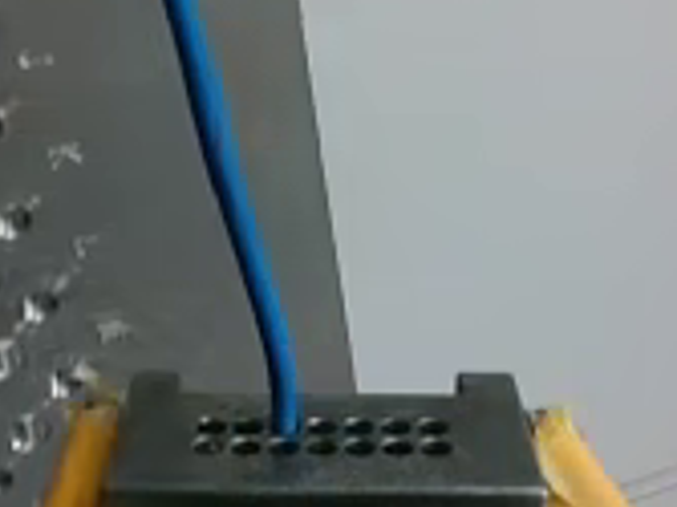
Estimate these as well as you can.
The block near (330, 480) is at a depth of 4.4 inches.
By my estimate, pixel (443, 277) is 42.9 inches from the camera.
The block near (330, 480) and pixel (180, 367) are 5.9 inches apart.
In camera coordinates, pixel (180, 367) has a depth of 10.1 inches.
